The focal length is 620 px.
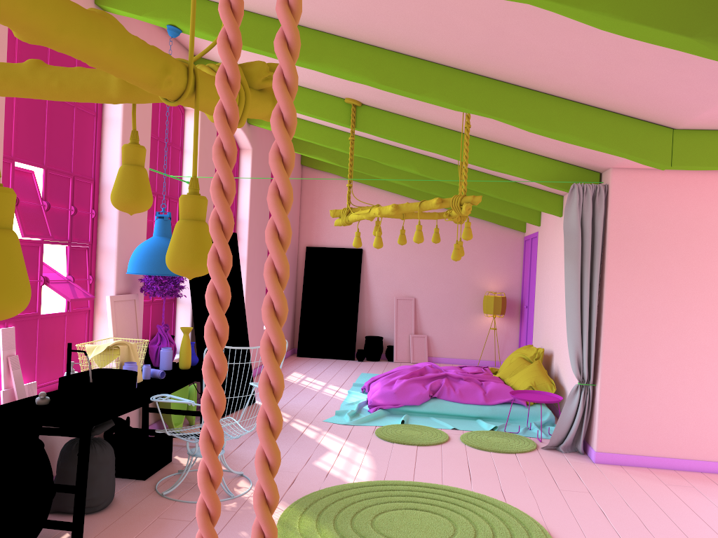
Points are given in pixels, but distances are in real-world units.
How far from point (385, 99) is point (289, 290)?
6.41 m

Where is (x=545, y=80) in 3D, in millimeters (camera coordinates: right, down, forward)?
(1294, -1358, 4321)

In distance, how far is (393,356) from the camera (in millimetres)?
12184

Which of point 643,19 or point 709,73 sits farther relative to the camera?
point 709,73

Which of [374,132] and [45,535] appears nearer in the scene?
[45,535]

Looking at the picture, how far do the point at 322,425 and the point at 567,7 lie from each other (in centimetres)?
548

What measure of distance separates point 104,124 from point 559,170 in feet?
14.7

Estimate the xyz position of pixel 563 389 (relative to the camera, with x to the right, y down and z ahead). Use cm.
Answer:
(258, 143, 784)

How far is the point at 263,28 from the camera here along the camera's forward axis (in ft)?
15.8

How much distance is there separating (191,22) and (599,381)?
19.1 feet

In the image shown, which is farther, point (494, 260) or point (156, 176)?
point (494, 260)

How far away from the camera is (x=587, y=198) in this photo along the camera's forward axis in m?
6.22

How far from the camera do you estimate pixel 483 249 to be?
12215 millimetres

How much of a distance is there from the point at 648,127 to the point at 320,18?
8.17 feet

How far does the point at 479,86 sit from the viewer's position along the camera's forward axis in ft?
15.2

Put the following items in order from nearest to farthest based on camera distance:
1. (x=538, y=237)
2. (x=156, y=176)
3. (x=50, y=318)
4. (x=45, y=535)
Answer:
(x=45, y=535), (x=50, y=318), (x=156, y=176), (x=538, y=237)

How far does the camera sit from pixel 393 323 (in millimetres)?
12452

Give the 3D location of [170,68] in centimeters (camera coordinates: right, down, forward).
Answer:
(-36, -40, 120)

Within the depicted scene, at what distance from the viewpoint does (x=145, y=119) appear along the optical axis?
5948mm

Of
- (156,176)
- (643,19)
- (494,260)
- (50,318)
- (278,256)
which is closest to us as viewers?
(278,256)

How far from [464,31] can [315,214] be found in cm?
886

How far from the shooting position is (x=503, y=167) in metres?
6.58

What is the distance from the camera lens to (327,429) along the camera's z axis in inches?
274
